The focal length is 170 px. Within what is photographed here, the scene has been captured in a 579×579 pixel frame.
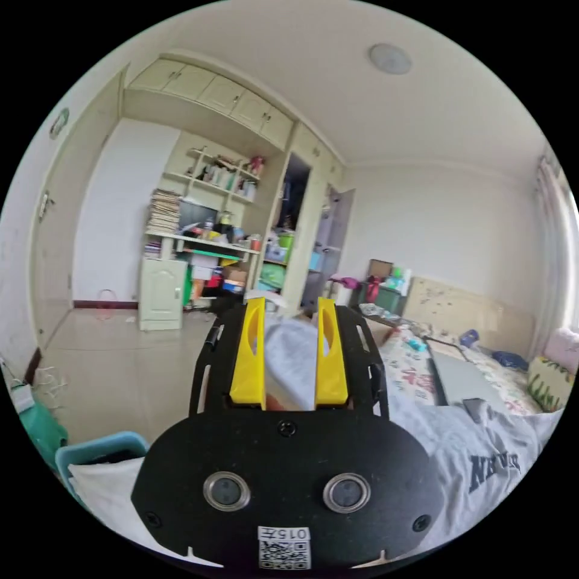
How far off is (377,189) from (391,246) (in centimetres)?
142.6

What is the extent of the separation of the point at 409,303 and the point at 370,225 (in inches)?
70.50

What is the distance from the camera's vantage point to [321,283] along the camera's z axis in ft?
12.93

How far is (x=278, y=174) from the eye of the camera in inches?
94.96

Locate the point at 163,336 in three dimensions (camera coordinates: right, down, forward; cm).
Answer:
(-159.3, 49.4, 170.8)

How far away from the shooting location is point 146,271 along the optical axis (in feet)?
4.82

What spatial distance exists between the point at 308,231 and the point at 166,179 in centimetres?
271.1

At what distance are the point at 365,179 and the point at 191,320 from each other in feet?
15.32

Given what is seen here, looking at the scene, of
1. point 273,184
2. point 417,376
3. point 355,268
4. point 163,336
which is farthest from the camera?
point 355,268

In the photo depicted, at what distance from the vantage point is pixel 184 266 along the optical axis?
5.744 feet

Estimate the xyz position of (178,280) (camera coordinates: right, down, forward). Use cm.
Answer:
(-136.1, -19.1, 176.0)

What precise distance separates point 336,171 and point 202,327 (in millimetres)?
4377

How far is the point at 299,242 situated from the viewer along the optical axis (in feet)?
10.27

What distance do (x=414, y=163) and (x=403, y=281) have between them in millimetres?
2767

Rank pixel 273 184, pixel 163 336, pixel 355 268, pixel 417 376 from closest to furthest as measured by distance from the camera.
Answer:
pixel 417 376, pixel 163 336, pixel 273 184, pixel 355 268

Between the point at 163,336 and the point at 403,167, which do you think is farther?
the point at 403,167

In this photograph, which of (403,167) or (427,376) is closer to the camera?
(427,376)

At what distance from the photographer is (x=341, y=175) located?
3.57m

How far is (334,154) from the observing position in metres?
3.17

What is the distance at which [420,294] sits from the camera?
250.4 cm

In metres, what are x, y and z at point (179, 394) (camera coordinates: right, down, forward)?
(-0.907, 0.792, 1.050)

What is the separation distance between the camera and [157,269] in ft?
5.12
